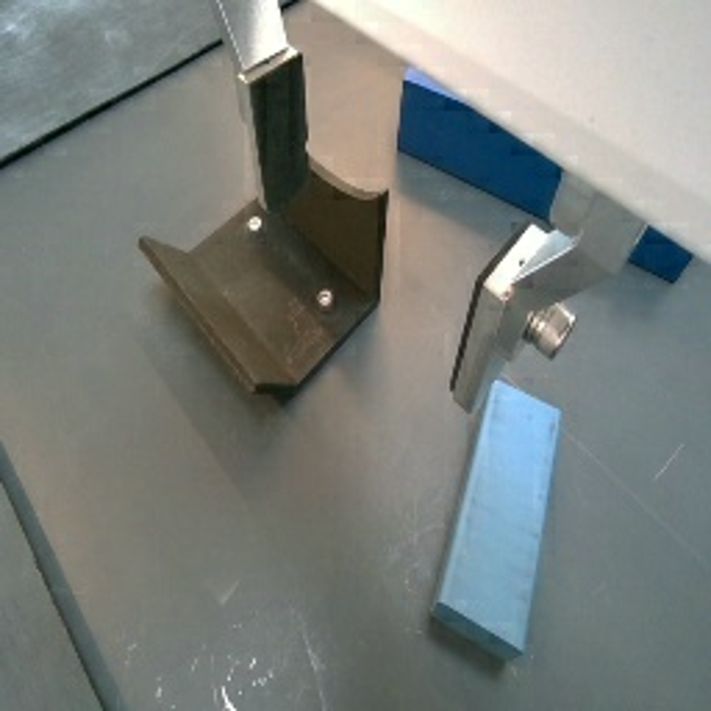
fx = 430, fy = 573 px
the spot at pixel x=156, y=198 distance to camera (cm) ... 35.0
the spot at pixel x=679, y=640 depth estimate (cm) ... 21.4
line length the spot at pixel x=156, y=198 to the spot at pixel x=26, y=642 (cm) ... 24.8
estimated depth of the spot at pixel x=340, y=370 (cm) ... 28.1
greater camera distance (the spot at pixel x=240, y=48, the spot at pixel x=467, y=476) ... spot at pixel x=467, y=476
the spot at pixel x=26, y=642 vs the spot at pixel x=434, y=112 closest ... spot at pixel x=26, y=642
3D distance between the spot at pixel x=434, y=112 and the spot at pixel x=240, y=48 (cm) ... 22.6
